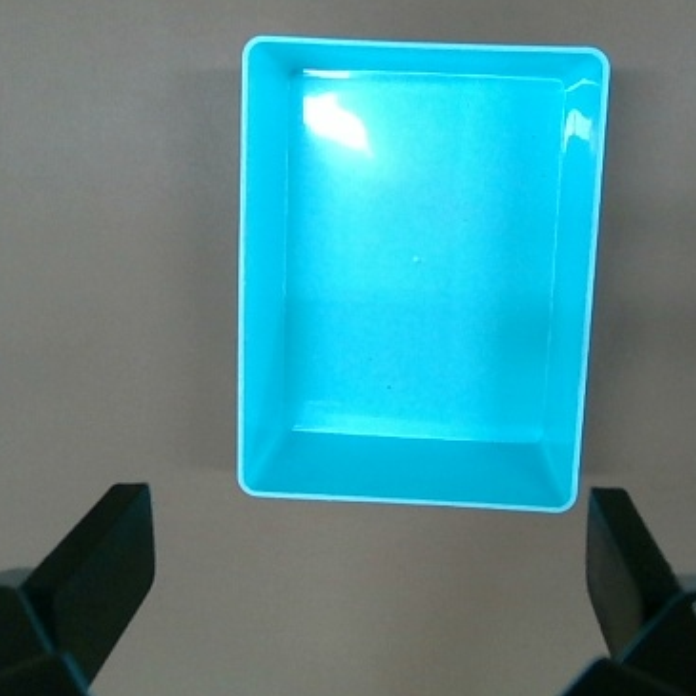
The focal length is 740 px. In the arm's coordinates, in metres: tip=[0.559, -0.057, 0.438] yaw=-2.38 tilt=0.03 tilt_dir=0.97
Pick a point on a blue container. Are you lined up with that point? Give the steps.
Blue container: at (420, 288)
Spot straight below the gripper: (418, 276)
Error right in the picture ≈ 0.001 m
Error up in the picture ≈ -0.011 m
Picture right, in the arm's axes = (cos(yaw), sin(yaw)) = (cos(-2.38), sin(-2.38)) = (-0.724, -0.690)
Picture up, in the arm's axes = (-sin(yaw), cos(yaw)) = (0.690, -0.724)
Move = error right * picture right + error up * picture up = 0.001 * (-0.724, -0.690) + (-0.011) * (0.690, -0.724) = (-0.008, 0.007) m
Goal = tip + move = (0.559, -0.057) + (-0.008, 0.007) = (0.551, -0.050) m
Length of the move = sqrt((-0.008)^2 + 0.007^2) = 0.011 m
Lined up (within 0.02 m)? 0.011 < 0.02, so yes
